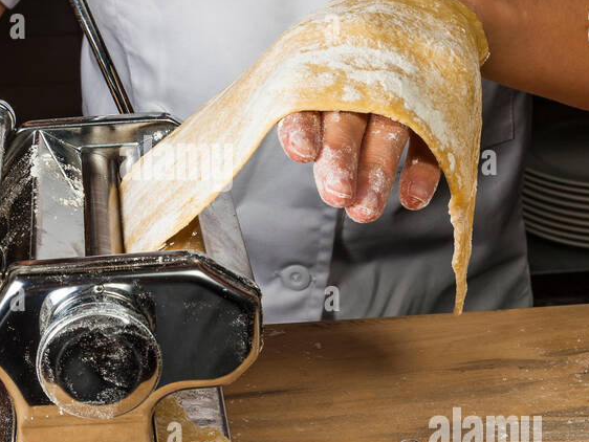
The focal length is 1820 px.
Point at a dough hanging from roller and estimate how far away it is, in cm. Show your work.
Position in the image: (330, 75)
Opposite edges: (121, 184), (485, 48)
Span in the image = sqrt((485 - 121)**2 + (184 - 48)**2) = 389 px
Actual span ~ 18.1 cm
Depth = focal length * actual span / span in the image = 1820 * 18.1 / 389 = 84.7 cm
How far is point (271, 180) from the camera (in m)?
1.187
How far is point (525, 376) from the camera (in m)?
0.984
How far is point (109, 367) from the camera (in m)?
0.804
